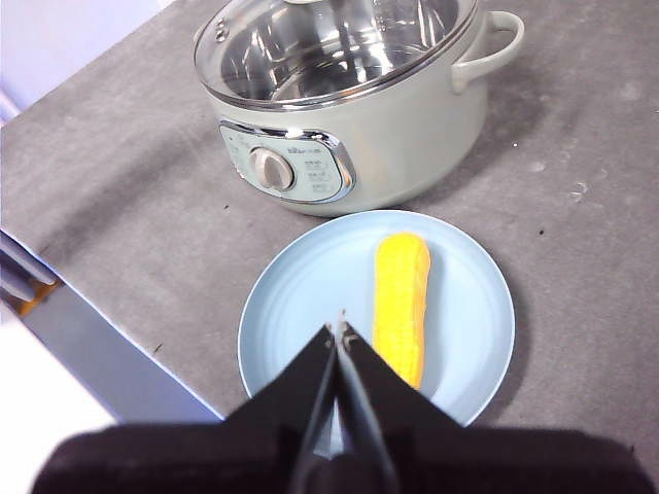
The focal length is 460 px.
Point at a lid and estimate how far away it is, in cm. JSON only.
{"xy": [266, 54], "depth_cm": 45.0}
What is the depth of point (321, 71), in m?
0.48
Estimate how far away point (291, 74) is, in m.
0.47
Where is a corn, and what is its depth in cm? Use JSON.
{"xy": [404, 254], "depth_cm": 34.5}
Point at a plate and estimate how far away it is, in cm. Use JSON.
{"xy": [321, 277], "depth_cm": 38.7}
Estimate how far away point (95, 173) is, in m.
0.57
